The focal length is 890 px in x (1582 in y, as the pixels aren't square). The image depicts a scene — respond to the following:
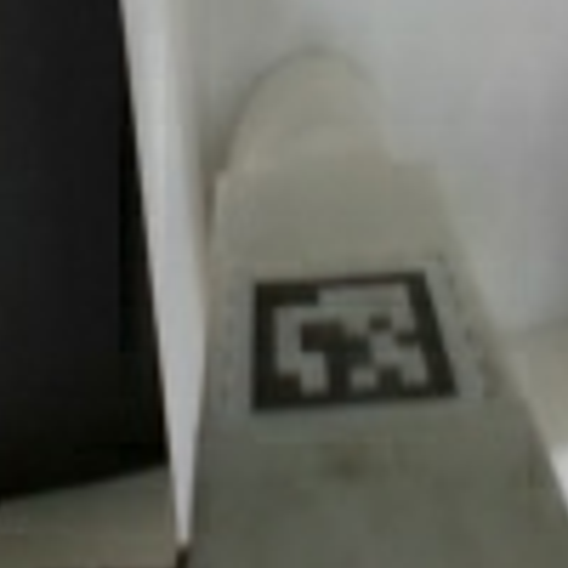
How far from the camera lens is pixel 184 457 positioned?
0.452 feet

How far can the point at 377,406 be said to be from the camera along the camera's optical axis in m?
0.078

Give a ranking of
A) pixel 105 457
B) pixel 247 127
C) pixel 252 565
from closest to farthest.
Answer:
pixel 252 565 → pixel 247 127 → pixel 105 457

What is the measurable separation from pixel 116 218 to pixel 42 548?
0.036m

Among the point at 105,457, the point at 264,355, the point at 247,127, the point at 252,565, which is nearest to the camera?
the point at 252,565

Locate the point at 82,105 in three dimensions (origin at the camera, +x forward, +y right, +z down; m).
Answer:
(0.155, -0.035, -0.017)

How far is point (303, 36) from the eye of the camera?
0.151 meters

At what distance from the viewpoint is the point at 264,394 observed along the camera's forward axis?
0.262 ft

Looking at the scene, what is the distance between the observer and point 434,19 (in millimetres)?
151

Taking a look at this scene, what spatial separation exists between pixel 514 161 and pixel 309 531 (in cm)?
10.1

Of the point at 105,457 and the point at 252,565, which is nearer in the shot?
the point at 252,565

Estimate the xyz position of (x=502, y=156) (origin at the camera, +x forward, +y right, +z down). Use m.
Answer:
(0.157, 0.039, -0.013)

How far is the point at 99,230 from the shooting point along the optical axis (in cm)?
16.0

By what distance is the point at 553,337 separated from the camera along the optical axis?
163mm

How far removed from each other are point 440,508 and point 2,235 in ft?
0.363

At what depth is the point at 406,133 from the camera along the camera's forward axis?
6.11 inches

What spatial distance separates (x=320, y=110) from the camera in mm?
141

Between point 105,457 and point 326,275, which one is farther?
point 105,457

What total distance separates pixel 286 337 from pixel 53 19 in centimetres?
8.1

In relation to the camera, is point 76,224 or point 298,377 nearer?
point 298,377

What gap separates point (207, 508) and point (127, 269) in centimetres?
9.6

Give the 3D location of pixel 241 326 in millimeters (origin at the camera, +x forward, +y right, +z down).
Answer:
(89, -4, 2)

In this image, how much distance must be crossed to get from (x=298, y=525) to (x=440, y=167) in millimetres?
96
